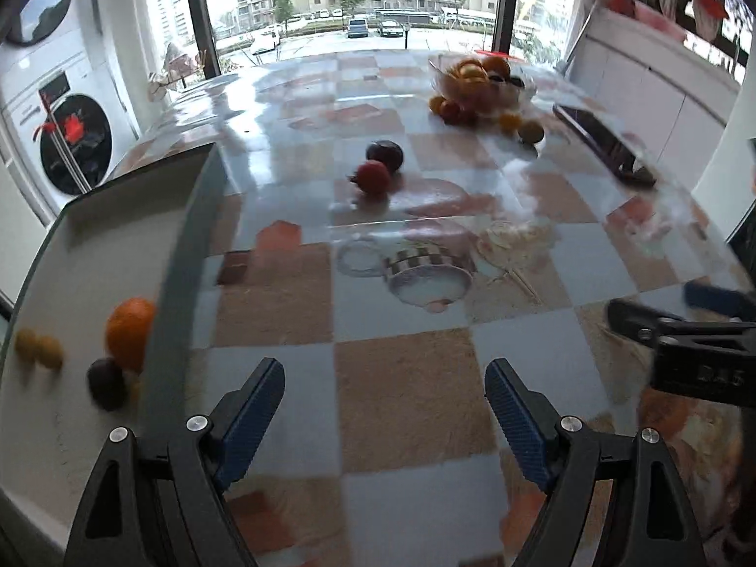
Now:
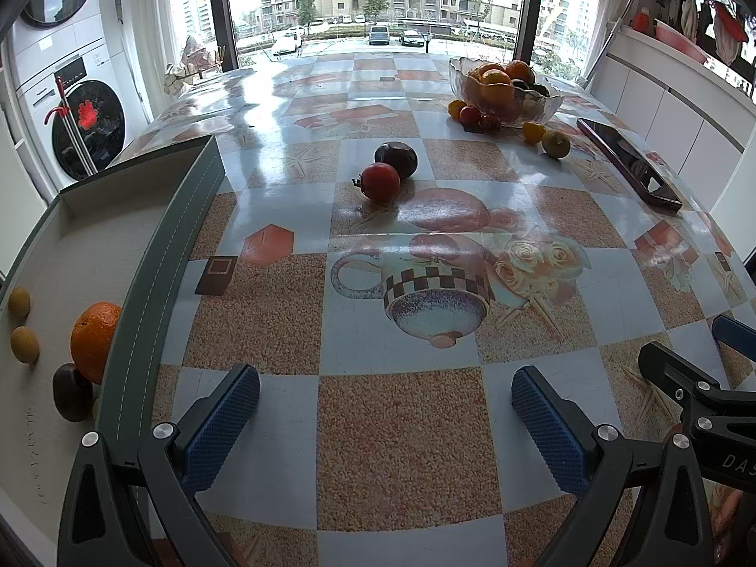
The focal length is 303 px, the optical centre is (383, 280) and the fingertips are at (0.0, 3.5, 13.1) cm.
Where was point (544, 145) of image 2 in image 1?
[520, 133]
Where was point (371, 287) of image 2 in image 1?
[372, 267]
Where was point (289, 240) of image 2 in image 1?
[296, 233]
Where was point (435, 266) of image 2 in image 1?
[425, 246]
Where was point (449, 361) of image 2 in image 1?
[442, 323]
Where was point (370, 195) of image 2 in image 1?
[364, 189]
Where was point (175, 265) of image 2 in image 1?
[195, 262]
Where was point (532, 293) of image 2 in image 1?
[510, 265]
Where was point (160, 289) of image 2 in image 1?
[184, 284]
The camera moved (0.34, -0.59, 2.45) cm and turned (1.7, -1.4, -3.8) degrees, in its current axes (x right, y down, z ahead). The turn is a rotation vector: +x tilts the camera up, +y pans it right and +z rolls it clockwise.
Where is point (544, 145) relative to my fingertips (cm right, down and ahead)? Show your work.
In image 1: (520, 133)
Lens distortion: too large to triangulate
Depth by eye ≈ 22.1 cm
Right of the camera ≈ 14.2 cm
Down from the camera ≈ -11.9 cm
Offset = (right, down, depth) - fingertips = (14.2, -11.9, 22.1) - (0.0, 3.5, 13.1) = (14.2, -15.4, 9.0) cm
Between the fingers? no
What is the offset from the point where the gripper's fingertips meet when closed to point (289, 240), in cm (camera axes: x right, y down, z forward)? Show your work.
In image 1: (296, 233)
Lens distortion: small
Without the rotation = (296, 233) rotated by (-1.7, 1.4, 3.8) degrees = (307, 237)
Parallax in x = 307 - 289 = 18 px
Pixels from centre = 307 - 383 = -76 px
Depth = (focal length * move right - pixels from centre * move ahead) / parallax = (303 * 0.34 - (-76) * 2.45) / 18 = (103.02 - (-186.2)) / 18 = 289.22 / 18 = 16.1 cm
Right of the camera ≈ -5.2 cm
Down from the camera ≈ -2.2 cm
Offset = (right, down, depth) - fingertips = (-5.2, -2.2, 16.1) - (0.0, 3.5, 13.1) = (-5.2, -5.7, 3.0) cm
Between the fingers? no
